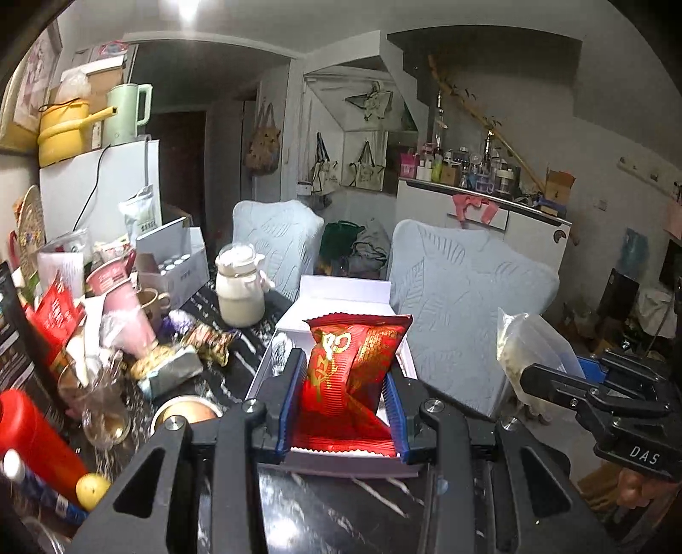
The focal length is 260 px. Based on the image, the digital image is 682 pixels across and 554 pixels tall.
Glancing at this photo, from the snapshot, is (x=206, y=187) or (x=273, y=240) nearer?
(x=273, y=240)

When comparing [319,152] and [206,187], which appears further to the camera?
[206,187]

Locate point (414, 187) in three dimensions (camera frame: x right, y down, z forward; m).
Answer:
(0.498, -0.672, 1.600)

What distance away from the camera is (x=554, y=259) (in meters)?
1.10

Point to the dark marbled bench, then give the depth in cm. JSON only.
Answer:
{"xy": [341, 512], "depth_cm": 21.2}

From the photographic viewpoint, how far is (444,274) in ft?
2.02

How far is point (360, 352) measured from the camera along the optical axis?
0.325 ft

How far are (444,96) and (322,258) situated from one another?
5.836 ft

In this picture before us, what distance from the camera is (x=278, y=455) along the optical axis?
0.07 meters

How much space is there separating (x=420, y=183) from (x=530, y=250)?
0.83 m

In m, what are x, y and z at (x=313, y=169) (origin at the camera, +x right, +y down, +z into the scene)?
(-0.217, -0.971, 1.976)

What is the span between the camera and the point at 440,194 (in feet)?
4.83

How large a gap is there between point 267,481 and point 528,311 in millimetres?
591

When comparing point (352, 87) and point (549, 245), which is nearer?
point (549, 245)

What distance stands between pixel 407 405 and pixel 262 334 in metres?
0.46

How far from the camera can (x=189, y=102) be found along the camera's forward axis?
7.986ft

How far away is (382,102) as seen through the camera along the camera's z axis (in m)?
2.15

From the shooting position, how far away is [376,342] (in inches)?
4.03

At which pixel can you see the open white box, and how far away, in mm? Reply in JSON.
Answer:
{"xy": [337, 298], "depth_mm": 633}
